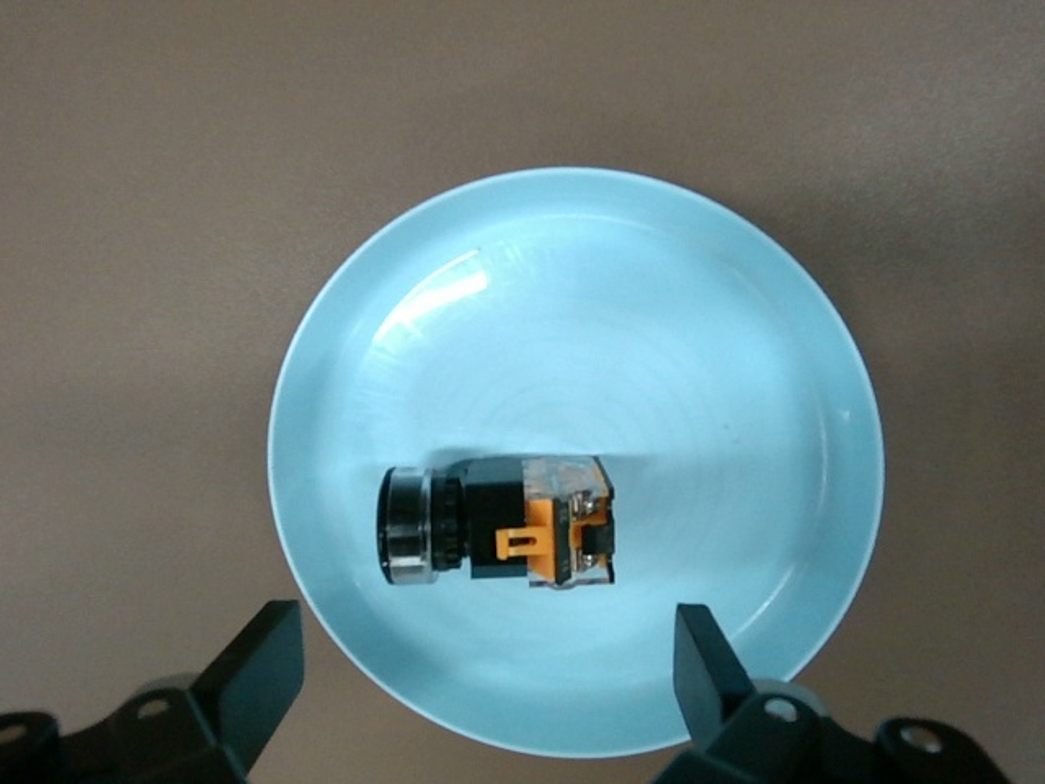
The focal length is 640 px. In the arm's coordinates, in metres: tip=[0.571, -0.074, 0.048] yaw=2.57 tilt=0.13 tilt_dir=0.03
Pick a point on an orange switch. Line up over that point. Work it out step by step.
Orange switch: pixel (498, 523)
Where the gripper would land: (514, 552)
Error right in the picture ~ 0.000 m
Error up in the picture ~ 0.025 m
Picture right, in the arm's axes = (cos(yaw), sin(yaw)) = (cos(2.57), sin(2.57)) = (-0.841, 0.541)
Picture up, in the arm's axes = (-sin(yaw), cos(yaw)) = (-0.541, -0.841)
Move = error right * picture right + error up * picture up = 0.000 * (-0.841, 0.541) + 0.025 * (-0.541, -0.841) = (-0.014, -0.021) m
Goal = tip + move = (0.571, -0.074) + (-0.014, -0.021) = (0.557, -0.095) m
Distance to move = sqrt((-0.014)**2 + (-0.021)**2) = 0.025 m
Lined up already (within 0.02 m)? 0.025 >= 0.02, so no
